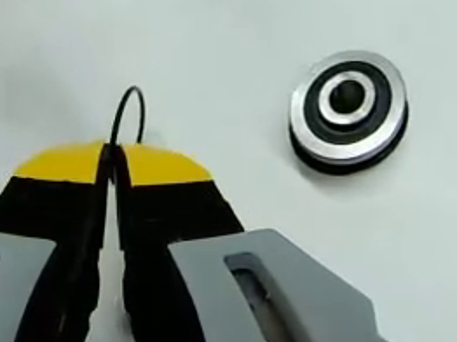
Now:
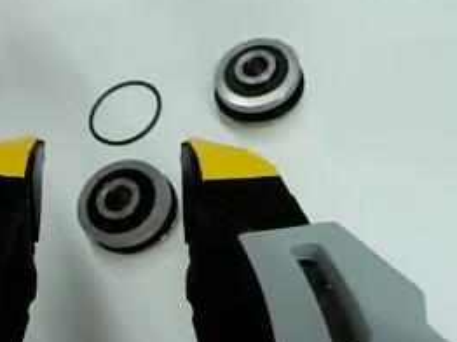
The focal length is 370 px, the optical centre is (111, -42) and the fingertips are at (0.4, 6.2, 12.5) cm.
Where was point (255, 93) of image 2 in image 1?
[347, 134]
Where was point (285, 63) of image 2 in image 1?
[386, 89]
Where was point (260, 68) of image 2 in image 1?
[355, 99]
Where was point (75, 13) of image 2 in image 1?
[79, 22]
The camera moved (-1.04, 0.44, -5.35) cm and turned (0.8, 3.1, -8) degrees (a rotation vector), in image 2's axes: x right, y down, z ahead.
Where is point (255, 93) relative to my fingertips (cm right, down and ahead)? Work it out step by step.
In image 1: (347, 134)
Lens distortion: too large to triangulate
Estimated depth ≈ 15.0 cm
Right of the camera ≈ 6.5 cm
Down from the camera ≈ 6.1 cm
Offset = (right, down, depth) - fingertips = (6.5, 6.1, 15.0) - (0.4, 6.2, 12.5) = (6.1, -0.1, 2.5) cm
Between the fingers? no
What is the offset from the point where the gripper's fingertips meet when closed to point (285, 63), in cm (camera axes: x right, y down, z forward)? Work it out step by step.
In image 1: (386, 89)
Lens distortion: too large to triangulate
Estimated depth ≈ 15.5 cm
Right of the camera ≈ 8.1 cm
Down from the camera ≈ 4.9 cm
Offset = (right, down, depth) - fingertips = (8.1, 4.9, 15.5) - (0.4, 6.2, 12.5) = (7.7, -1.3, 3.0) cm
Between the fingers? no
